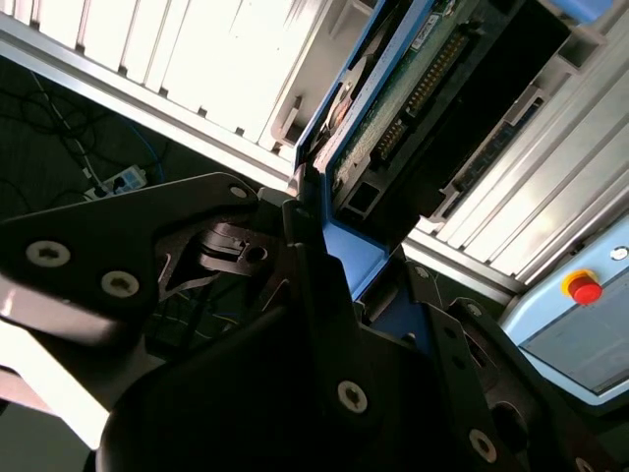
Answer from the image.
Am I right that the point at 307,174 is closer to the camera than the red stop button at 586,287, or not? (Y/N) Y
Range to the disk at 422,88 in millimeters? Just the number. 113
How far away from the viewer does the point at 165,375 sit in millimeters? Just the number. 62
Estimate depth: the point at 241,392. Answer in millimeters. Just the number. 65
